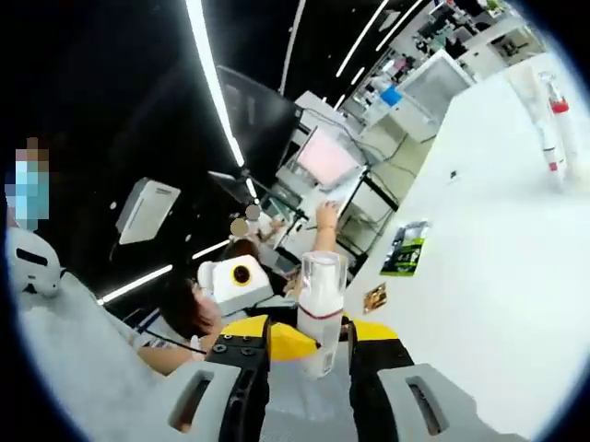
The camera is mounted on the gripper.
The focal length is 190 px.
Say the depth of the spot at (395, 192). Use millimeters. The camera is 2352 mm from the spot at (395, 192).
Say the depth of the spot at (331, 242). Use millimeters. The camera is 566 mm from the spot at (331, 242).
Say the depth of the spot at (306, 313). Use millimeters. The camera is 128 mm from the spot at (306, 313).
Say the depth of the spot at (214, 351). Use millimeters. The camera is 61 mm from the spot at (214, 351).
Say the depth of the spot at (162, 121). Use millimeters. The camera is 1525 mm from the spot at (162, 121).
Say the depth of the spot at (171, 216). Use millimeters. The camera is 3061 mm from the spot at (171, 216).
